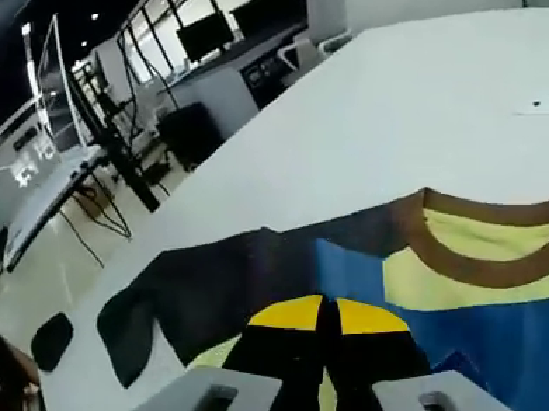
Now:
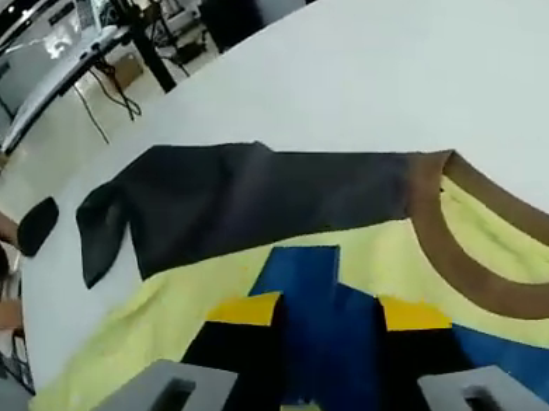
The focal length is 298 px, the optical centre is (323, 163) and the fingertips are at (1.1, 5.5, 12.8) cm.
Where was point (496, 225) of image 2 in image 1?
[478, 227]
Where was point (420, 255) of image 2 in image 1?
[425, 269]
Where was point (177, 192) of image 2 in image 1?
[199, 283]
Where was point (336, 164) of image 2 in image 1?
[335, 227]
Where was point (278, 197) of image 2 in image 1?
[294, 264]
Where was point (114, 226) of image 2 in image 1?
[142, 325]
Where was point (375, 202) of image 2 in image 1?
[376, 244]
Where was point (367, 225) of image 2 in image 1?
[375, 262]
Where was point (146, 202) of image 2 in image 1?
[170, 298]
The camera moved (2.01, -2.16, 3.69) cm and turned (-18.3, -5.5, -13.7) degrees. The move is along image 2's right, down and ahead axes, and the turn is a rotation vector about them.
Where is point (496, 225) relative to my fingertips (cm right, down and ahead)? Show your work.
Match in image 1: (478, 227)
Lens distortion: too large to triangulate
Depth by eye ≈ 14.3 cm
Right of the camera ≈ 9.6 cm
Down from the camera ≈ 3.5 cm
From the fingertips = (right, down, depth) - fingertips = (9.6, 3.5, 14.3) - (1.1, 5.5, 12.8) = (8.5, -2.0, 1.5) cm
Would the fingertips close on that exact spot? no
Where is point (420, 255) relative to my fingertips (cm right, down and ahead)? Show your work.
Match in image 1: (425, 269)
Lens distortion: too large to triangulate
Depth by eye ≈ 14.5 cm
Right of the camera ≈ 5.1 cm
Down from the camera ≈ 4.9 cm
From the fingertips = (right, down, depth) - fingertips = (5.1, 4.9, 14.5) - (1.1, 5.5, 12.8) = (4.0, -0.6, 1.7) cm
Would the fingertips close on that exact spot? no
